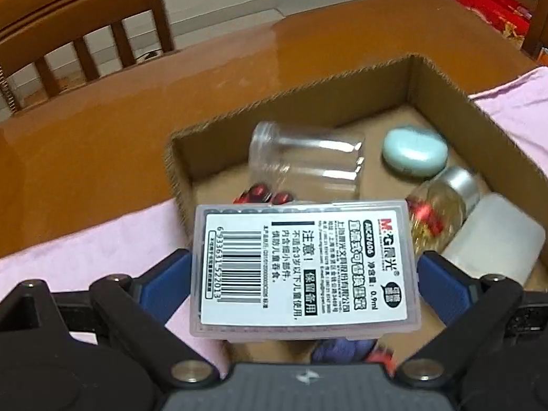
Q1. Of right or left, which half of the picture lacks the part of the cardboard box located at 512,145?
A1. Left.

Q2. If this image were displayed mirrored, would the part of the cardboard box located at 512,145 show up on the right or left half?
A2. Left.

